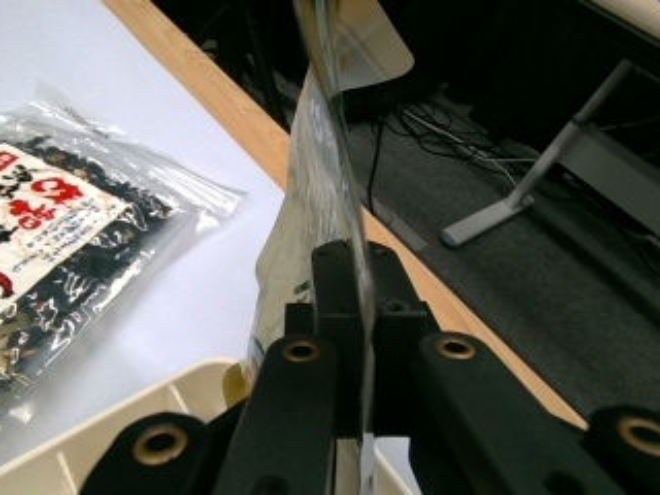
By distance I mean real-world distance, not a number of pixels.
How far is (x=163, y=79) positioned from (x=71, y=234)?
22.9cm

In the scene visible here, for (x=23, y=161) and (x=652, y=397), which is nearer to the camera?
(x=23, y=161)

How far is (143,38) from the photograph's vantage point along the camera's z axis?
0.49 metres

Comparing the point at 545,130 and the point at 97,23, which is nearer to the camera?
the point at 97,23

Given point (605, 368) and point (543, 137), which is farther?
point (543, 137)

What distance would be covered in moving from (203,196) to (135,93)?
152 mm

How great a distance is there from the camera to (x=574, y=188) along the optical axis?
6.011ft

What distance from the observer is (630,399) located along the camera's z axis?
4.105 ft

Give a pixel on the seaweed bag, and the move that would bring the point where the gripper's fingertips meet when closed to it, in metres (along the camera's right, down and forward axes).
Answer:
(1, 279), offset (-0.182, 0.011, 0.121)

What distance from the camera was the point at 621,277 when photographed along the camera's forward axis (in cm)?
158.5

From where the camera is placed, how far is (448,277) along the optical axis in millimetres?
1351

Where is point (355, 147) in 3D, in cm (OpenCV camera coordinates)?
(9.1, -36.1, 162.7)

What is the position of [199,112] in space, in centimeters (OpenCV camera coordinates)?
(-12.4, -12.7, 41.7)

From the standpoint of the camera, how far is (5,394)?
20.4 cm

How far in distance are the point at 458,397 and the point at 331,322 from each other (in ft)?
0.09

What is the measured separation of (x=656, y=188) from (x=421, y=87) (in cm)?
91.8

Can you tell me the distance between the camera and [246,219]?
34.8 centimetres

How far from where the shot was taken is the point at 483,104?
1935 millimetres
